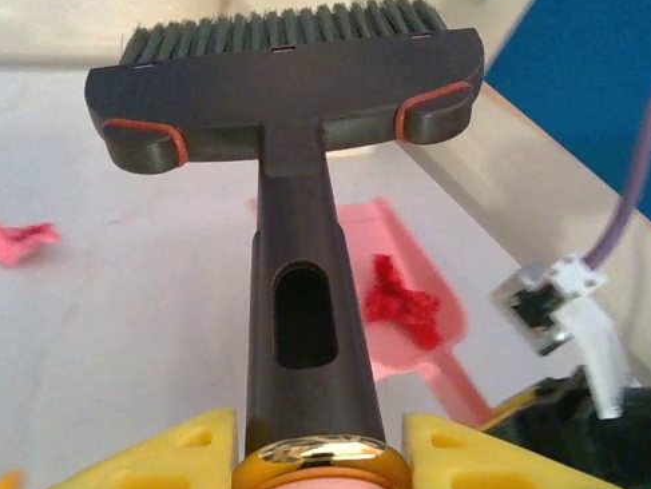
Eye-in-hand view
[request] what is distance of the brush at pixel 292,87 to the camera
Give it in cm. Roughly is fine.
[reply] about 18 centimeters
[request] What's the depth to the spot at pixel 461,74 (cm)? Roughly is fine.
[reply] about 18 centimeters
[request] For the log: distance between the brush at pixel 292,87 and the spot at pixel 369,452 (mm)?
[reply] about 133 millimeters
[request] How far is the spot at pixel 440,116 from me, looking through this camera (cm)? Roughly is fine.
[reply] about 17 centimeters
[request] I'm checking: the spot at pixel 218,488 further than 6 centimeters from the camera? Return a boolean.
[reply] true
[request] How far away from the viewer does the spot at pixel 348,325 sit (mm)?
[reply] about 104 millimeters
